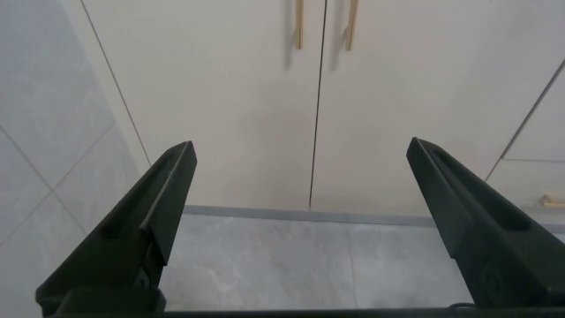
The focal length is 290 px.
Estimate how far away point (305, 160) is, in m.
0.653
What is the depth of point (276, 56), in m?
0.496
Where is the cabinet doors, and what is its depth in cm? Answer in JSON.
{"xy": [397, 88], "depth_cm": 52.9}
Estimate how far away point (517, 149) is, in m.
0.606
